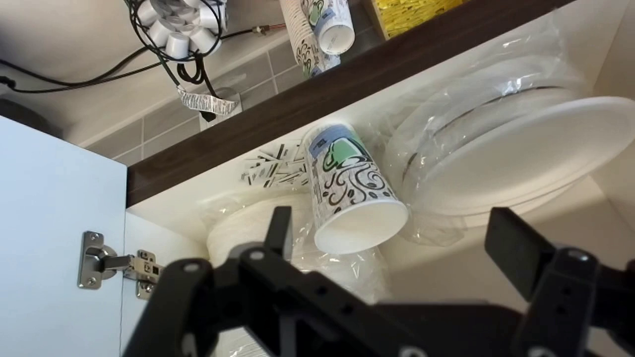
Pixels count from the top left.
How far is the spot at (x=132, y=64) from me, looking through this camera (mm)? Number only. 972
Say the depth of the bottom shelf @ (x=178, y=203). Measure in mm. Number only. 425
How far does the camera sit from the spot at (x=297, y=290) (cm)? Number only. 9.0
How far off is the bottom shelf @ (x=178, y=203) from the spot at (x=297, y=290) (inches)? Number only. 14.6
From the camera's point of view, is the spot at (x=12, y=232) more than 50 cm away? no
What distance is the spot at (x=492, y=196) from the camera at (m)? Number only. 0.465
